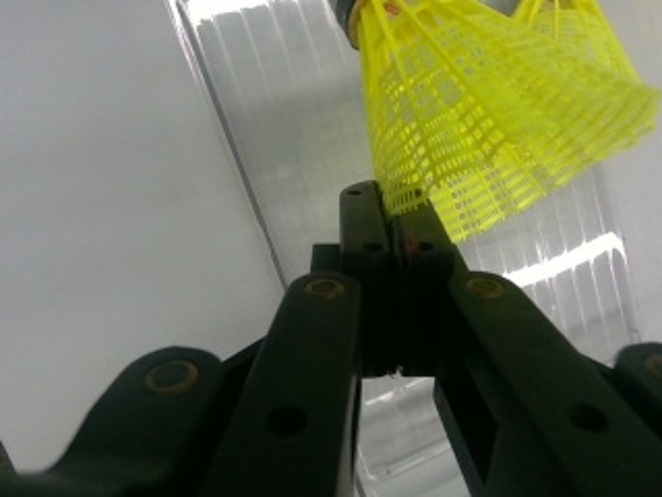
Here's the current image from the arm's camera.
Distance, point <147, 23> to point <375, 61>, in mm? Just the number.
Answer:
100
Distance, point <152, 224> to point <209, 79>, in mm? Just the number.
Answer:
57
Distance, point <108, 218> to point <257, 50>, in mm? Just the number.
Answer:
82
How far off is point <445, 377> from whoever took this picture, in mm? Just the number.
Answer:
86
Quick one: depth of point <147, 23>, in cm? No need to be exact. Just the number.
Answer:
16
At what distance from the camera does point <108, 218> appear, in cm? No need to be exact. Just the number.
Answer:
17
